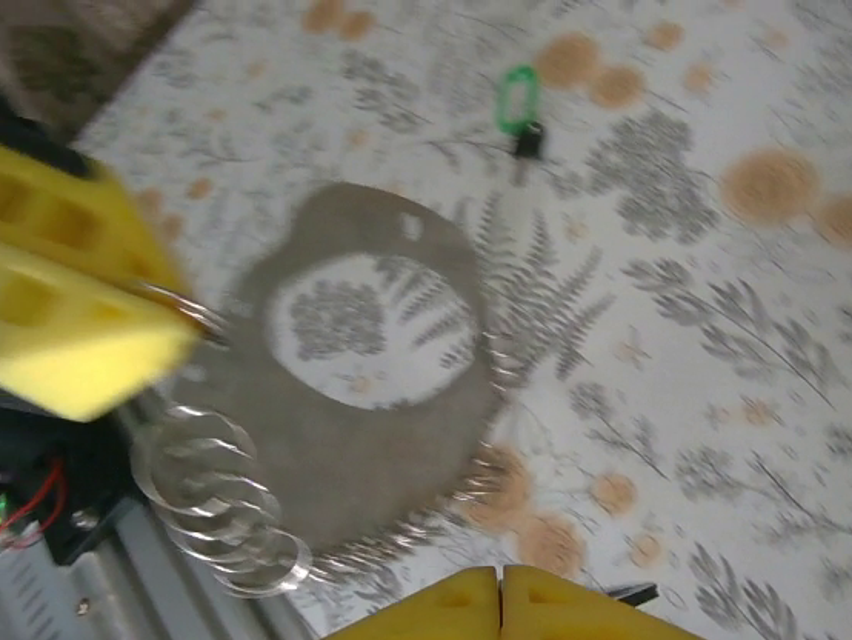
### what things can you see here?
there's a small key, a flat plate with a big hole and lots of metal rings, some yellow gripper parts, red wires and a patterned cloth.

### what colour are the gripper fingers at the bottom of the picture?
they're yellow.

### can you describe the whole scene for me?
it's a slightly blurry view looking down at a surface covered in a floral and leafy print. a flat plate with a large opening and shiny rings along its edge is near the middle, with a small key lying beyond it. parts of a robot, including yellow grippers, show at the left and bottom edges.

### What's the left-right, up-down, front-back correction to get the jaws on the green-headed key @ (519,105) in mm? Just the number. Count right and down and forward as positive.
[17, -63, 316]

